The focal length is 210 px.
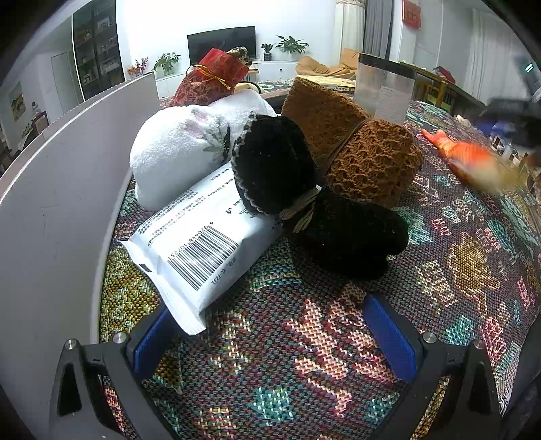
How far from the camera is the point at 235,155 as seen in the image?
0.091 metres

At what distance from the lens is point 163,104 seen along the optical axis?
1.316 ft

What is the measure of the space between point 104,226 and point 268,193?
0.471 feet

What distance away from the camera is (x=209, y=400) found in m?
0.077

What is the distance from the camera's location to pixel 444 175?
0.683 feet

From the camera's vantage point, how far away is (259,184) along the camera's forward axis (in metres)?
0.094

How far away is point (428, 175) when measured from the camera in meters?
0.204

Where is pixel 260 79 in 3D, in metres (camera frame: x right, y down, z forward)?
(-0.169, -2.038, 2.222)

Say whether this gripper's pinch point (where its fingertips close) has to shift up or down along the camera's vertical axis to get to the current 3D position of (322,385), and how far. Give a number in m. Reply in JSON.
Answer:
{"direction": "down", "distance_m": 0.042}

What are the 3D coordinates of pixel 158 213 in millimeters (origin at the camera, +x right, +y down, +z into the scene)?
(-76, -13, 122)

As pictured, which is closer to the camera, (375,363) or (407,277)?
(375,363)

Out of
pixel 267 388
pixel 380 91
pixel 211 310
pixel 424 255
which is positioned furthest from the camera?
pixel 380 91

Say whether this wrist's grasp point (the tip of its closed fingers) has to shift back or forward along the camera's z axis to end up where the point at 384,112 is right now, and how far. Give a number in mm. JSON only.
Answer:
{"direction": "forward", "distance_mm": 87}

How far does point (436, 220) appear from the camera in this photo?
155 mm

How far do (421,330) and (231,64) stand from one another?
255 millimetres

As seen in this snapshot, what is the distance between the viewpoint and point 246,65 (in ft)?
0.499

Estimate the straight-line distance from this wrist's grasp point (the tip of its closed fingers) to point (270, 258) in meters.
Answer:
0.019

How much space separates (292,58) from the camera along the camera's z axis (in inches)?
82.83

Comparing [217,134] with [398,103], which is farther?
[398,103]

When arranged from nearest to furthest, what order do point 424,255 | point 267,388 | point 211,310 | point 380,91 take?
point 267,388
point 211,310
point 424,255
point 380,91

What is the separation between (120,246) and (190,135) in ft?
0.335

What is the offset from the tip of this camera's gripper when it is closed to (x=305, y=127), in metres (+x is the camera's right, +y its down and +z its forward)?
(0.024, -0.111, 0.005)

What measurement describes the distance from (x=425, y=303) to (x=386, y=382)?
61mm

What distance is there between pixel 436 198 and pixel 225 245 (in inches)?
8.69

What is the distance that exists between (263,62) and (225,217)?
9.812 feet

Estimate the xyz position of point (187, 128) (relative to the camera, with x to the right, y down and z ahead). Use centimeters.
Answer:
(-6.0, -7.3, 12.5)

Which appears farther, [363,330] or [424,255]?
[424,255]
